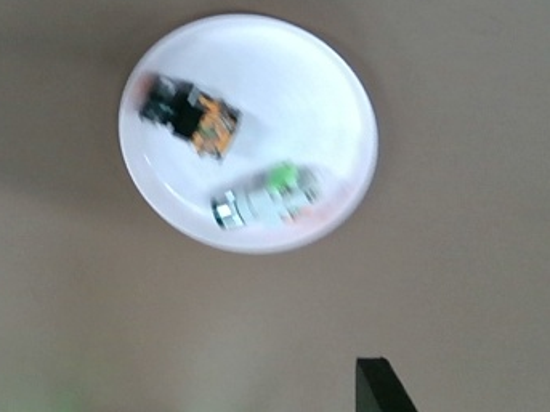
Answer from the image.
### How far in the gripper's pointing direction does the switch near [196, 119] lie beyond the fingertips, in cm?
27.9 cm

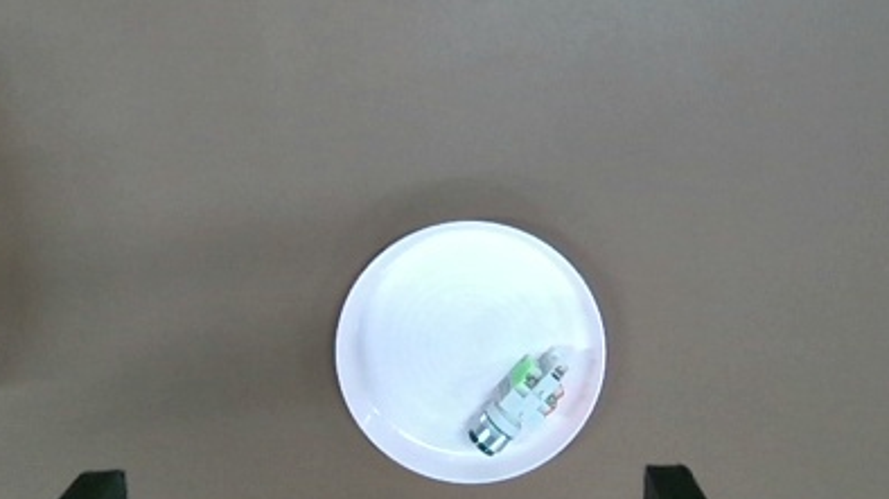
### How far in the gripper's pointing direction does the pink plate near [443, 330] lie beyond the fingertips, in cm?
43.0 cm

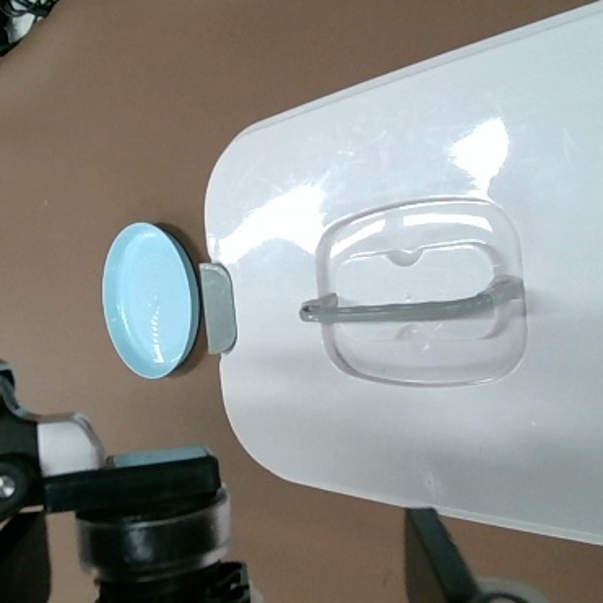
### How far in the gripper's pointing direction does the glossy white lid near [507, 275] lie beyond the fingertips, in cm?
14.0 cm

